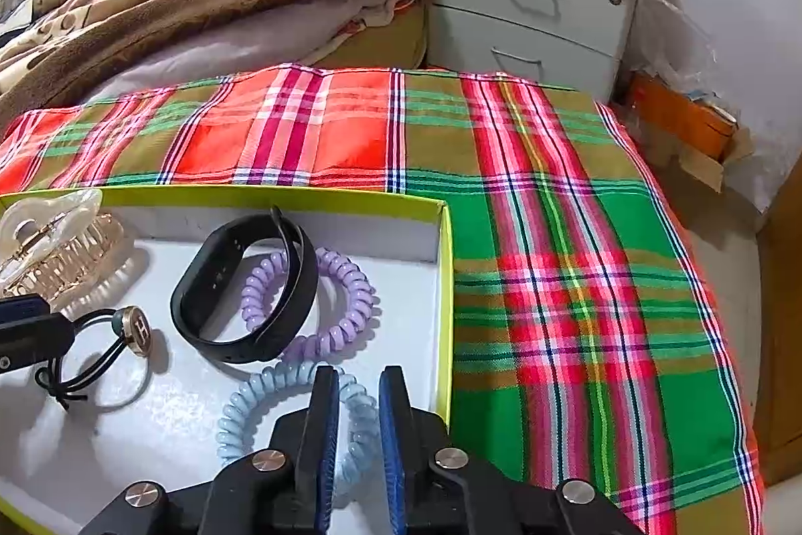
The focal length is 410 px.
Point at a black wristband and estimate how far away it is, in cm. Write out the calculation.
Position in the image: (196, 296)
Edge pixels: (206, 356), (293, 222)
Apparent span = sqrt((293 - 206)^2 + (356 - 222)^2) = 160 px
Actual span ≈ 6.2 cm
Distance from the camera = focal length * actual span / apparent span = 410 * 6.2 / 160 = 15.9 cm
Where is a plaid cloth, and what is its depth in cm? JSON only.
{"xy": [594, 366], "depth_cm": 14.3}
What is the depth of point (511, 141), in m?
0.228
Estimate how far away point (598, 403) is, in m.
0.134
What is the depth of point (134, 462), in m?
0.128
